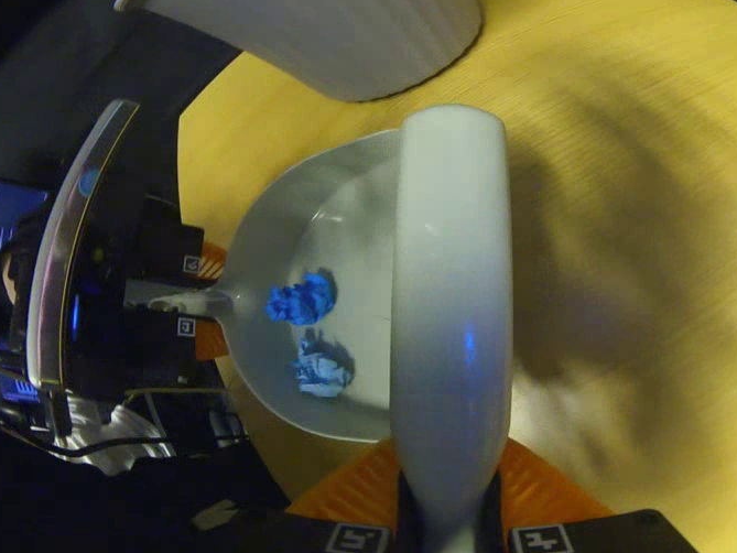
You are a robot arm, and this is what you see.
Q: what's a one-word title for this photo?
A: cleanup
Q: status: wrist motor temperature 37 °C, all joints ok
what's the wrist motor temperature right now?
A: 37 °c
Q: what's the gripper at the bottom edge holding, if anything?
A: it's holding a smooth, rounded white object.
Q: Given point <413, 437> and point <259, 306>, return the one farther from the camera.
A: Point <259, 306>
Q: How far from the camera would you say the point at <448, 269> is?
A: 95 millimeters
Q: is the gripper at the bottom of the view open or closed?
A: it's closed around something, with its fingers kept apart by it.
